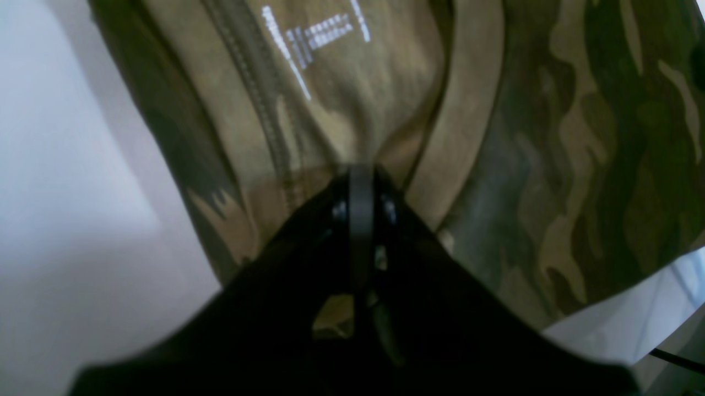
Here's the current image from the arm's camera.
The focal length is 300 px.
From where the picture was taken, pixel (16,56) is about 98 millimeters away.
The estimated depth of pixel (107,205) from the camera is 105 millimeters.
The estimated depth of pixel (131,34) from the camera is 98 millimeters.
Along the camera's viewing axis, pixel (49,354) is 105 millimeters out.
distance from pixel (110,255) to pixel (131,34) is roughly 77 millimeters
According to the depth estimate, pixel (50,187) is 101 millimeters from the camera.
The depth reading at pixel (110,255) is 107 millimeters.
